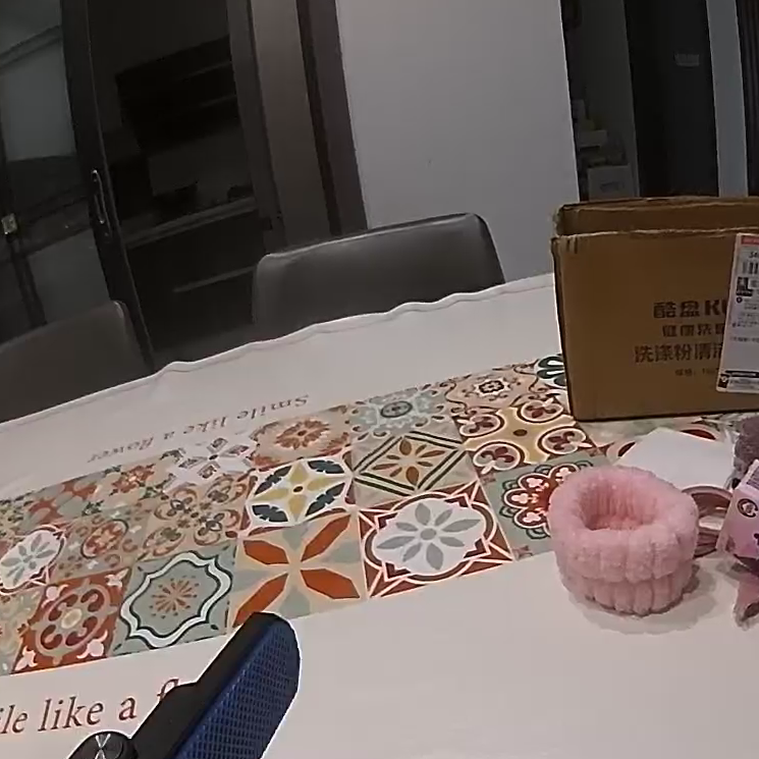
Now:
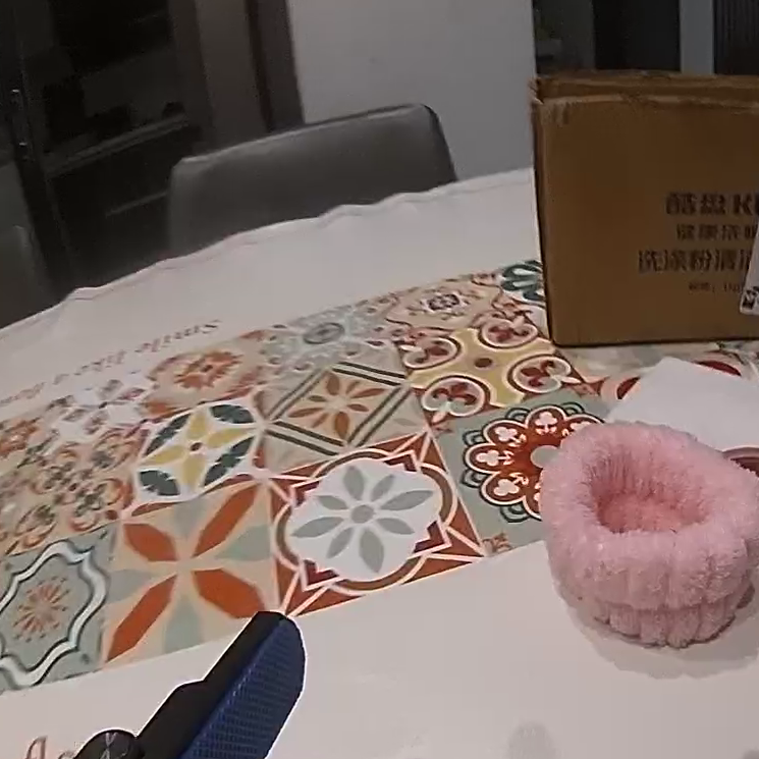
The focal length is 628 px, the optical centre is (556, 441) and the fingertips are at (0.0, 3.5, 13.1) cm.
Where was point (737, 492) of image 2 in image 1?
[676, 506]
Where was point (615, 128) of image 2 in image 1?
[612, 256]
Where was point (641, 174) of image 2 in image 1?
[633, 289]
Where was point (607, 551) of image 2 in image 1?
[587, 541]
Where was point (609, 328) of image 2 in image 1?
[616, 406]
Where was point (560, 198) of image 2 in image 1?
[574, 309]
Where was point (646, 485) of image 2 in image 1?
[622, 507]
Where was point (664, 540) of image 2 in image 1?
[624, 534]
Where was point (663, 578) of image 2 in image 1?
[622, 558]
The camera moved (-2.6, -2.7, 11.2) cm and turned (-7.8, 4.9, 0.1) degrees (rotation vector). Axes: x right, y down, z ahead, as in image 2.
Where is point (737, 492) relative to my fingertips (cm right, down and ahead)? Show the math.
In image 1: (676, 506)
Lens distortion: small
With the camera's turn undone = (676, 506) rotated by (7.8, -4.9, -0.1) degrees = (621, 420)
Disparity in x = 621 - 737 = -116 px
Pixels from centre = 621 - 556 = 65 px
Depth = (focal length × move right - pixels from centre × move ahead) / disparity = (628 × (-2.6) - 65 × 11.2) / (-116) = (-1632.8 - 728) / (-116) = -2360.8 / (-116) = 20.4 cm
Right of the camera ≈ 6.0 cm
Down from the camera ≈ 1.7 cm
From the fingertips = (right, down, depth) - fingertips = (6.0, 1.7, 20.4) - (0.0, 3.5, 13.1) = (6.0, -1.8, 7.3) cm
Between the fingers? no
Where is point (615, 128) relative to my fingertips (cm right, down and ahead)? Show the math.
In image 1: (612, 256)
Lens distortion: large, but it mostly cancels out here
With the camera's turn undone = (612, 256) rotated by (7.8, -4.9, -0.1) degrees = (559, 159)
Disparity in x = 559 - 615 = -56 px
Pixels from centre = 559 - 556 = 3 px
Depth = (focal length × move right - pixels from centre × move ahead) / disparity = (628 × (-2.6) - 3 × 11.2) / (-56) = (-1632.8 - 33.6) / (-56) = -1666.4 / (-56) = 29.8 cm
Right of the camera ≈ 3.1 cm
Down from the camera ≈ -16.3 cm
From the fingertips = (right, down, depth) - fingertips = (3.1, -16.3, 29.8) - (0.0, 3.5, 13.1) = (3.1, -19.8, 16.7) cm
Between the fingers? no
